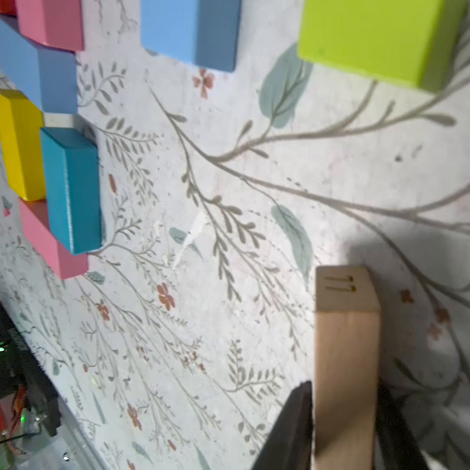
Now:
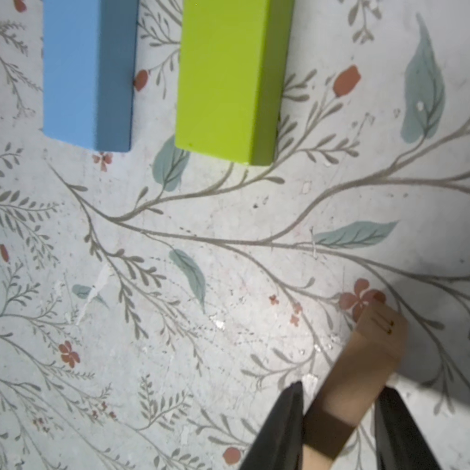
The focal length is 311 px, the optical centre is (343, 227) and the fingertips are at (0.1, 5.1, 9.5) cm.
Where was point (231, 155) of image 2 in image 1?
[387, 69]
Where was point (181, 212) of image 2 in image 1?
[291, 157]
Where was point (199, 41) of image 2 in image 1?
out of view
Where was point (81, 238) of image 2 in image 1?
[178, 177]
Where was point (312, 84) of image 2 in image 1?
out of view
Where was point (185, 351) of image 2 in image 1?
[280, 328]
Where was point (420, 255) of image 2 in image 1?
out of view
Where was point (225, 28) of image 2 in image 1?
out of view
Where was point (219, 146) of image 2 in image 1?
[370, 55]
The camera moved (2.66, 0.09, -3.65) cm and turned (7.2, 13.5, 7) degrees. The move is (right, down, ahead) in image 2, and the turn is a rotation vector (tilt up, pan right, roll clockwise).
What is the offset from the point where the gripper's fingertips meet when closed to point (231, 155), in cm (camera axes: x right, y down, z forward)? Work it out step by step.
Same point in image 1: (387, 69)
Lens distortion: small
With the camera's turn undone = (387, 69) rotated by (-7.2, -13.5, -7) degrees = (297, 116)
Parallax in x = 297 - 231 = 66 px
Pixels from centre = 297 - 343 = -46 px
Depth = (focal length * move right - pixels from centre * move ahead) / parallax = (311 * 2.66 - (-46) * (-3.65)) / 66 = (827.26 - 167.9) / 66 = 659.36 / 66 = 10.0 cm
Right of the camera = (x - centre x) * depth / focal length = (231 - 343) * 10.0 / 311 = -3.6 cm
Down from the camera = (y - centre y) * depth / focal length = (155 - 227) * 10.0 / 311 = -2.3 cm
From the fingertips = (right, down, depth) - fingertips = (-3.6, -2.3, 10.0) - (0.1, 5.1, 9.5) = (-3.7, -7.4, 0.5) cm
Is that point where the fingertips would close? no
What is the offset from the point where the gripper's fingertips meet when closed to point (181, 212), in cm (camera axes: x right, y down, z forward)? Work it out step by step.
Same point in image 1: (291, 157)
Lens distortion: small
With the camera's turn undone = (291, 157) rotated by (-7.2, -13.5, -7) degrees = (207, 205)
Parallax in x = 207 - 181 = 26 px
Pixels from centre = 207 - 343 = -136 px
Depth = (focal length * move right - pixels from centre * move ahead) / parallax = (311 * 2.66 - (-136) * (-3.65)) / 26 = (827.26 - 496.4) / 26 = 330.86 / 26 = 12.7 cm
Right of the camera = (x - centre x) * depth / focal length = (181 - 343) * 12.7 / 311 = -6.6 cm
Down from the camera = (y - centre y) * depth / focal length = (212 - 227) * 12.7 / 311 = -0.6 cm
From the fingertips = (right, down, depth) - fingertips = (-6.6, -0.6, 12.7) - (0.1, 5.1, 9.5) = (-6.7, -5.7, 3.2) cm
Is that point where the fingertips would close? no
